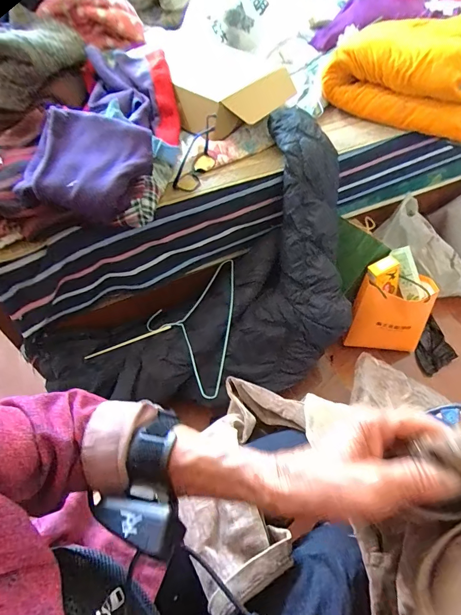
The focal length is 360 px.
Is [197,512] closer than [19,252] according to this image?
Yes

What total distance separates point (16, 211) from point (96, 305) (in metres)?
0.271

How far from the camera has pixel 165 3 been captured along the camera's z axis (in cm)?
111.0

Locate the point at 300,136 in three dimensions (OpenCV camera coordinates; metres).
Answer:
(0.158, -0.383, 0.800)

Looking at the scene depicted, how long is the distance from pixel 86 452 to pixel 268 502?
0.491 feet

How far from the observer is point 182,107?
2.683ft

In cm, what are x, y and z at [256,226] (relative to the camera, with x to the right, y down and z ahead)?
(6.4, -20.5, 89.6)

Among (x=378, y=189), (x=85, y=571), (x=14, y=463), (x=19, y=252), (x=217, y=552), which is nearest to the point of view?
(x=14, y=463)

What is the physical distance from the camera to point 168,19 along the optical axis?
124.3 cm

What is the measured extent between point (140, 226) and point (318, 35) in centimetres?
93.6

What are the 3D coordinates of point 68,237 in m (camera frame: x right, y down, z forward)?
(-0.303, -0.131, 0.667)

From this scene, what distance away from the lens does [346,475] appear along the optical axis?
0.223m

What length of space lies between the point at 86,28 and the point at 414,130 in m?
0.897

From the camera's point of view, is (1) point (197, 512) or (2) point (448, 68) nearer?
(1) point (197, 512)

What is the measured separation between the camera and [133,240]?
0.725 metres

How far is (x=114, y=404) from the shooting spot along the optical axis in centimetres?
31.7

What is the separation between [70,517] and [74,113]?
0.660 m

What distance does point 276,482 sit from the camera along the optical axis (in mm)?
244

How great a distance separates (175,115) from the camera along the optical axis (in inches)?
32.37

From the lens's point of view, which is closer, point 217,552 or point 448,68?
point 217,552

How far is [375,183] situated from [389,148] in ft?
0.344

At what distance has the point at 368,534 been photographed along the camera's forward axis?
40.8cm

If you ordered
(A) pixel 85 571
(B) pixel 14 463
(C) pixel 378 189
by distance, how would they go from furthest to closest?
(C) pixel 378 189 > (A) pixel 85 571 > (B) pixel 14 463
